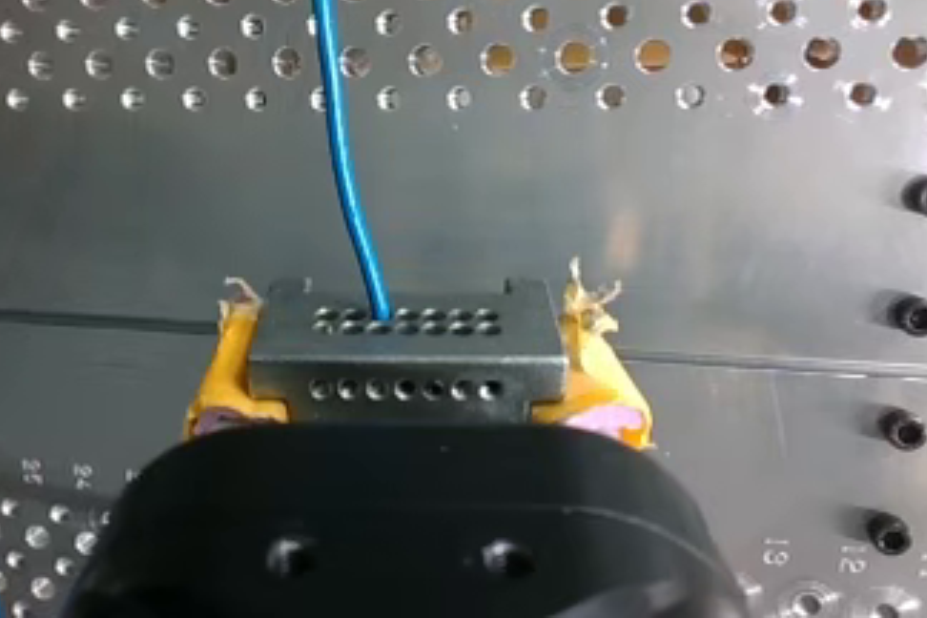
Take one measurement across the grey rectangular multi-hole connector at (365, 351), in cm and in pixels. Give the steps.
Actual size: about 4.1 cm
Endpoints: (253, 351), (562, 351)
Apparent size = 562 - 253 = 309 px
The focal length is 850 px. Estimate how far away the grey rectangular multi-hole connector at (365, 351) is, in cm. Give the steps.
Distance from the camera = focal length * actual size / apparent size = 850 * 4.1 / 309 = 11.3 cm
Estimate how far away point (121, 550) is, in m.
0.07
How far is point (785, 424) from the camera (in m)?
0.23
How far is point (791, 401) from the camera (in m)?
0.23
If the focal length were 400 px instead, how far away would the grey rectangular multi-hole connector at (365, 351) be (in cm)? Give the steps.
Distance from the camera = focal length * actual size / apparent size = 400 * 4.1 / 309 = 5.3 cm
